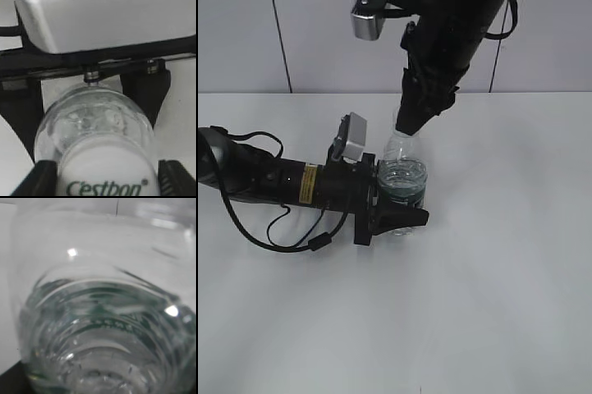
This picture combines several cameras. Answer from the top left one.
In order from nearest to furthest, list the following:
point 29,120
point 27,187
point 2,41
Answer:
1. point 27,187
2. point 29,120
3. point 2,41

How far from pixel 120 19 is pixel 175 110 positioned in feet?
0.484

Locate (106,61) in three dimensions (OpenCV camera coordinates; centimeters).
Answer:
(0.4, -1.8, 19.2)

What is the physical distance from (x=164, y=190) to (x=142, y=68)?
107 mm

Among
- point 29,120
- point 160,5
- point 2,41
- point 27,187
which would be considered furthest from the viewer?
point 2,41

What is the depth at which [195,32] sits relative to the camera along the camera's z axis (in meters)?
0.142

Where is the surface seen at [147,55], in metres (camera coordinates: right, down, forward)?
(0.026, -0.023, 0.201)

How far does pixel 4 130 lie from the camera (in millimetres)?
274

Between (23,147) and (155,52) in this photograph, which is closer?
(155,52)

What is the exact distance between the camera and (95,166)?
0.336ft

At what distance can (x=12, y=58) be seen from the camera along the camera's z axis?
18.8cm

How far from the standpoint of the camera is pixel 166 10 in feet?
0.437

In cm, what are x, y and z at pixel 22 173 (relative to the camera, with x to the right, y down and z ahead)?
(-5.5, 5.5, 27.5)

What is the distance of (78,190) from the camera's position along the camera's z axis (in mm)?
103

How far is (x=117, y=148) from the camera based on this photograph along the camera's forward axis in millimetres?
104

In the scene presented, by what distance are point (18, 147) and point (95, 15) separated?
0.169 metres

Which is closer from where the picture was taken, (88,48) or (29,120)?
(88,48)

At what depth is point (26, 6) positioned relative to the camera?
125mm

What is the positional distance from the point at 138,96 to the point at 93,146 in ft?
0.334

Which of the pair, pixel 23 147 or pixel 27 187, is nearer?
pixel 27 187

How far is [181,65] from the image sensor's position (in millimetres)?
263

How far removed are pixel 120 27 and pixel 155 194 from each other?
0.194 ft
